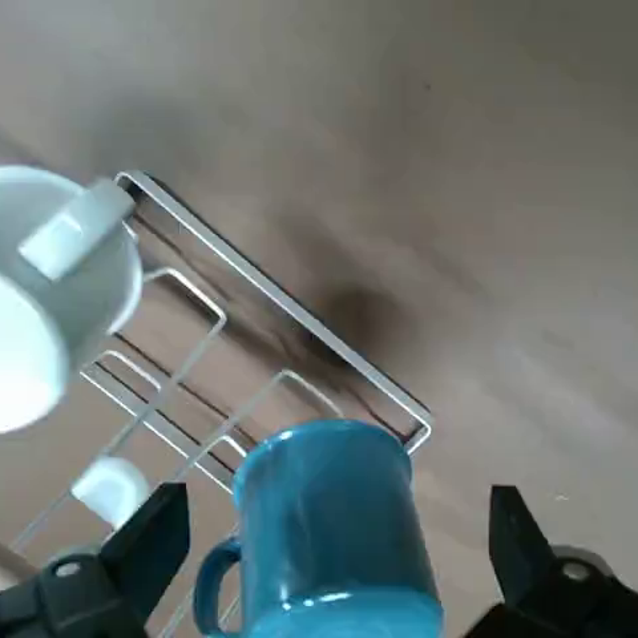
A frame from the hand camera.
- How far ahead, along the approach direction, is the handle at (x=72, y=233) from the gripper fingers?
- 0.7 centimetres
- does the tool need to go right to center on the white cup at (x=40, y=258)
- Nope
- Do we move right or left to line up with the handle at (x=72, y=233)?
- Left
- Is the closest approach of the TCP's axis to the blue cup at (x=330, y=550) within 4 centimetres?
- Yep
